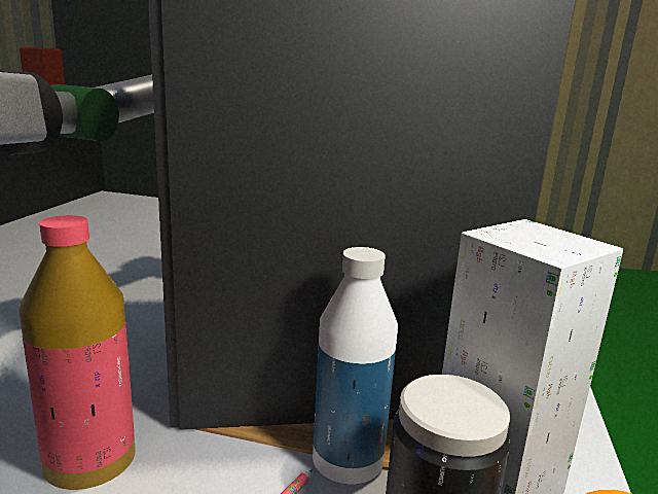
**The surface at <140, 151> — depth?**
It's roughly 101 inches from the lens.

**How much distance separates the camera from the jar @ <448, 438>?**
It's about 12 inches away.

**Compute the depth of the box @ <532, 338> in camera coordinates.**
13 inches from the camera.

**Which of the surface at <482, 21> and the surface at <509, 354> is the camera farther from?**
The surface at <482, 21> sits farther back.

**Can you tell if the bottle @ <77, 361> is closer to the camera than the surface at <307, 414>? (Y/N)**
Y

**Distance from the box @ <532, 338> to the jar @ <448, 438>?**
Somewhere around 3 inches.

**Need depth of the surface at <460, 451> from the camera.**
12 inches from the camera.

**Is the camera more than 9 inches away from the surface at <49, 306>? (Y/N)**
Y

